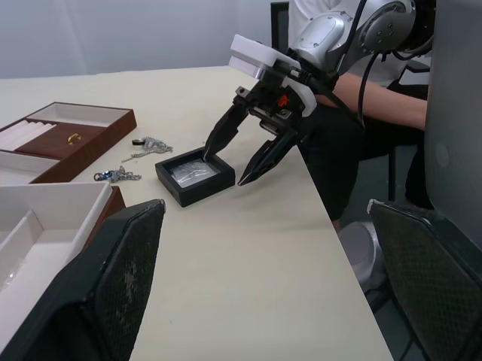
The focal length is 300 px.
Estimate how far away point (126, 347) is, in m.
0.067
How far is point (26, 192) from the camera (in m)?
0.255
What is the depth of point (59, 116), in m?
0.492
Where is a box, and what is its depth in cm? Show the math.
Pixel: (223, 178)
Edge pixels: (166, 187), (224, 161)
Size in the image = √((224 − 166)² + (187 − 161)²) = 64 px
Physical size ≈ 7.1 cm
Depth = focal length × physical size / size in the image = 300 × 7.1 / 64 = 33.3 cm
